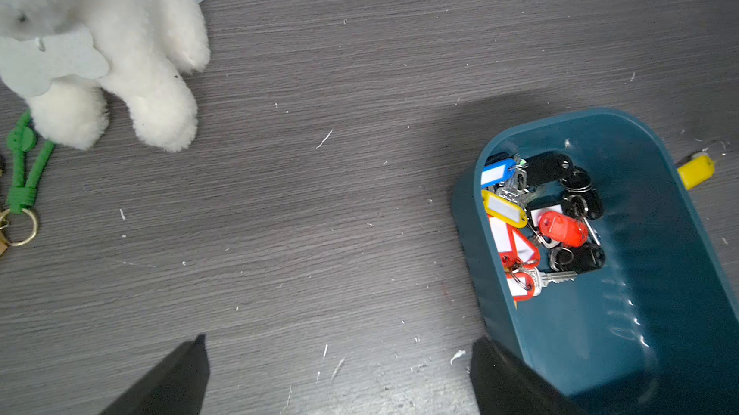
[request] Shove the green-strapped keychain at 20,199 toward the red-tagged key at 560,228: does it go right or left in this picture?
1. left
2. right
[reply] 2.
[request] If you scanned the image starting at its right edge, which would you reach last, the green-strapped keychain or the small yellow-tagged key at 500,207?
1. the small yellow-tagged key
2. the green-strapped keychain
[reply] 2.
